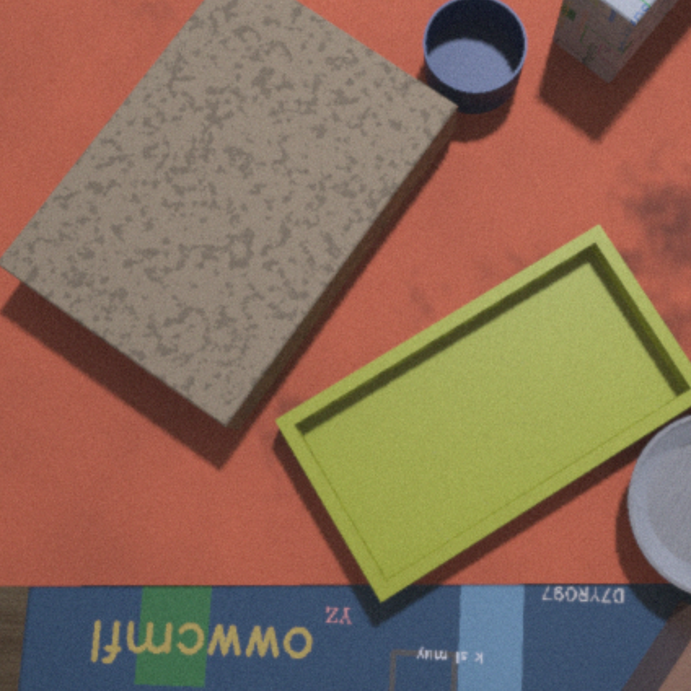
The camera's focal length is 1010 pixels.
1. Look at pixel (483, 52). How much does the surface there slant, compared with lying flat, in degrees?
0
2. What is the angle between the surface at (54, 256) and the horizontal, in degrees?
0
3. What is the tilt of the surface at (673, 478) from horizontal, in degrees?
0
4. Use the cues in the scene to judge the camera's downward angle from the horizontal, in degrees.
81
